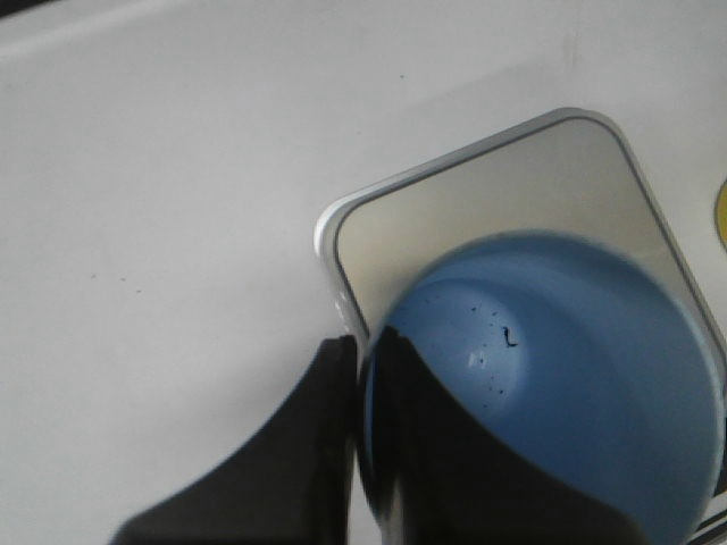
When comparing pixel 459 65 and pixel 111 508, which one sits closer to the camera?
pixel 111 508

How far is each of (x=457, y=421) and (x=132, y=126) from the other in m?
0.238

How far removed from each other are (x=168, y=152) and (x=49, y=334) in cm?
9.8

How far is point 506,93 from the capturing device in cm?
28.2

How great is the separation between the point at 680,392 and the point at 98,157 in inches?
9.94

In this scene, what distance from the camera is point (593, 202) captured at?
0.776 ft

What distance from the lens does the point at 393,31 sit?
28.3cm

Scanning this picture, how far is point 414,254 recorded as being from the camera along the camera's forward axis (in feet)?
0.752

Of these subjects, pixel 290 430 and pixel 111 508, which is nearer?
pixel 290 430

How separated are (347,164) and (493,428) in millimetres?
144

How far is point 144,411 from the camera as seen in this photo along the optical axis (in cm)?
25.0

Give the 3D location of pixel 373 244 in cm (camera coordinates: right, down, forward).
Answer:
(0.4, -0.1, 22.9)

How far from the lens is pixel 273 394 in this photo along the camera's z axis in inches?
10.01

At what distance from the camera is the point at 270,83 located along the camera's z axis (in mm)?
275

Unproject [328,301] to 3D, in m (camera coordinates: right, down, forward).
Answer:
(-0.017, 0.026, 0.262)

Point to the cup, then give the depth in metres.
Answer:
(591, 363), 0.167 metres

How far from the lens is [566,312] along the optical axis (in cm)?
17.0

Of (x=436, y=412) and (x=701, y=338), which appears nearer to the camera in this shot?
(x=436, y=412)
